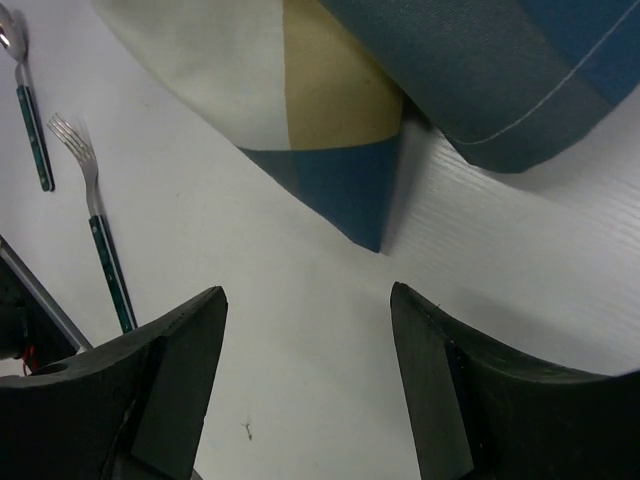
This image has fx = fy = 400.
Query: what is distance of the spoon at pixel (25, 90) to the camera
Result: I'd say 39.9cm.
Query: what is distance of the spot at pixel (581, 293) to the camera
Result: I'd say 16.5cm.
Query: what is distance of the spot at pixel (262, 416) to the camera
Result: I'd say 26.6cm.
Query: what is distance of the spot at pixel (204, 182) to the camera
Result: I'd say 28.0cm.
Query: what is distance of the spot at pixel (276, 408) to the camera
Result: I'd say 25.9cm.
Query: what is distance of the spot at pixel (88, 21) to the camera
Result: I'd say 34.4cm.
